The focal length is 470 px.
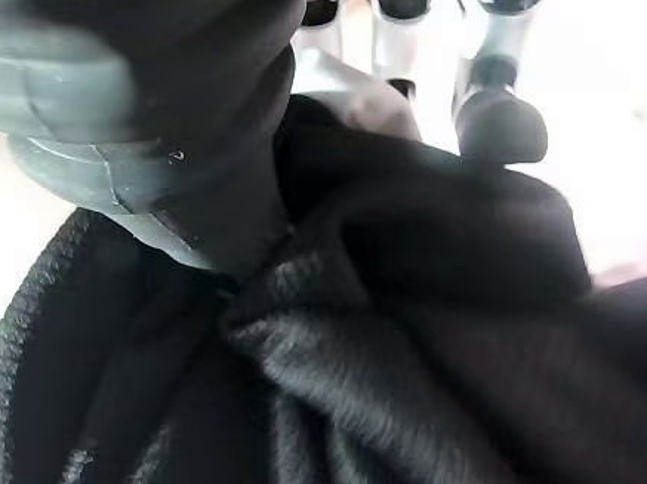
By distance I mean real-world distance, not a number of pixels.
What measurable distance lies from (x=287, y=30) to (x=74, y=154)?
0.034 metres

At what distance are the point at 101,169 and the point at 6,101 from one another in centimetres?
1.3

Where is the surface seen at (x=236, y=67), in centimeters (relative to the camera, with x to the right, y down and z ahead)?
(-1.1, -2.3, 6.1)

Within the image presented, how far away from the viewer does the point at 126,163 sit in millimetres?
65

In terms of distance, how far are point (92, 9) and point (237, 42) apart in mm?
17

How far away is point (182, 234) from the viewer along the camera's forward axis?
0.227 ft

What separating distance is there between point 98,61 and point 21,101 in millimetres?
12

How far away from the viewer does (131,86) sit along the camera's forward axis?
2.17 inches

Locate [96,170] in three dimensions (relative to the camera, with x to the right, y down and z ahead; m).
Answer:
(-0.031, -0.010, 0.065)

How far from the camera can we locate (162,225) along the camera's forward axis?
68 millimetres

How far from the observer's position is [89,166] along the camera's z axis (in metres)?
0.065

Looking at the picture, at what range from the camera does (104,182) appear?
0.216ft

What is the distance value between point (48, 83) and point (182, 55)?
0.016 meters

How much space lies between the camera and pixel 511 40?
128 millimetres

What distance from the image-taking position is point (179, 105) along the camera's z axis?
60 mm

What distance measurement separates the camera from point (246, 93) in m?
0.065

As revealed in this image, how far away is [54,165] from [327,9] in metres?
0.097

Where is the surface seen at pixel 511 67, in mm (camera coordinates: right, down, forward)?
(54, -50, 134)
